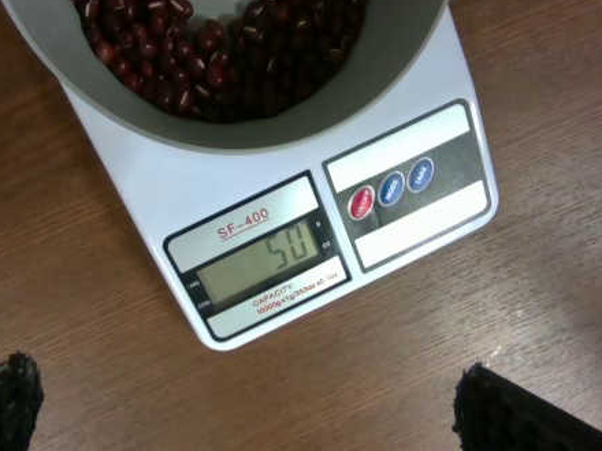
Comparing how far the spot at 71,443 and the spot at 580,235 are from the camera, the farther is the spot at 580,235.
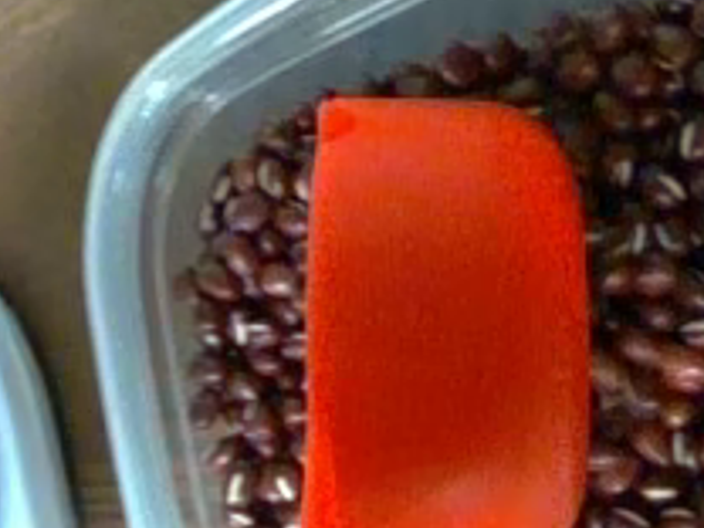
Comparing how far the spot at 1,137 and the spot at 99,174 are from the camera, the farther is the spot at 1,137.
